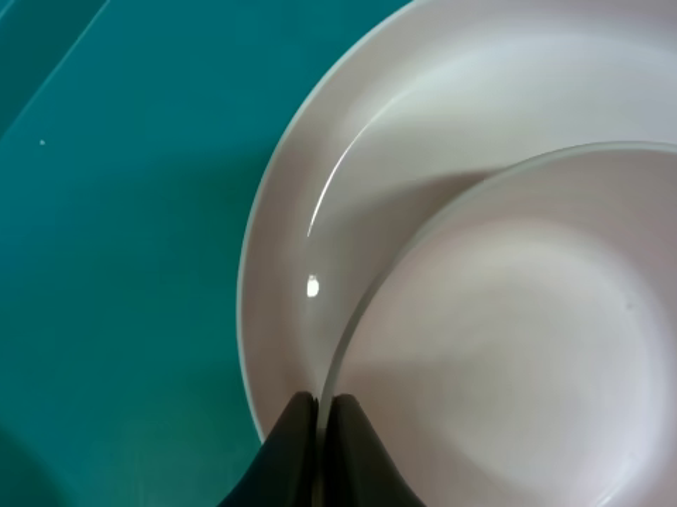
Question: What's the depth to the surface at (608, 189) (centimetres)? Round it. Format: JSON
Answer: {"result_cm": 13}

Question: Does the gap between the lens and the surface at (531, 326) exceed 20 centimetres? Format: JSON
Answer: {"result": false}

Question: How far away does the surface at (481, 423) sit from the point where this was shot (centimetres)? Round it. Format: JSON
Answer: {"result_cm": 13}

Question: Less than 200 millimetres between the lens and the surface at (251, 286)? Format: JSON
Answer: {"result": true}

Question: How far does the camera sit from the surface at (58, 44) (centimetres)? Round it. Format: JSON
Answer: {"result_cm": 14}

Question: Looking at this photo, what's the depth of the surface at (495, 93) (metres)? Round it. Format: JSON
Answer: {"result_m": 0.13}

